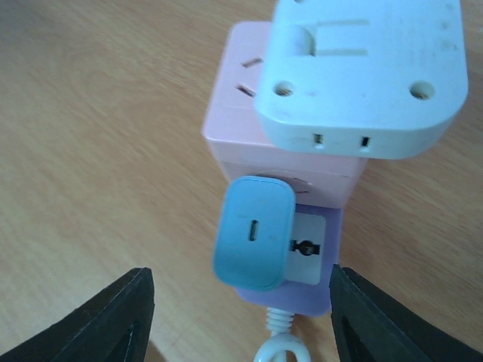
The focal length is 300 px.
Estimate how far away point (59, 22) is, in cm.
29.5
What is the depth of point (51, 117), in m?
0.253
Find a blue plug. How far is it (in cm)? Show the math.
Location: (252, 246)
Edge pixels: (245, 289), (263, 177)
Size in the image = sqrt((263 - 245)**2 + (289 - 177)**2) = 113 px
True size ~ 4.2 cm
Depth = focal length * true size / size in the image = 300 * 4.2 / 113 = 11.2 cm
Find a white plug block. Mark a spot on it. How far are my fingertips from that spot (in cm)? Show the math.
Where the fingertips would meet: pixel (241, 283), depth ~ 9.5 cm
White plug block: pixel (364, 79), depth ~ 8.2 cm
Forward = object depth - fingertip depth = 8.2 - 9.5 = -1.3 cm
Right of the fingertips ~ 3.4 cm
Down from the fingertips ~ -6.1 cm
Distance = sqrt(forward**2 + right**2 + down**2) = sqrt((-1.3)**2 + 3.4**2 + (-6.1)**2) = 7.1 cm
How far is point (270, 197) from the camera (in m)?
0.113
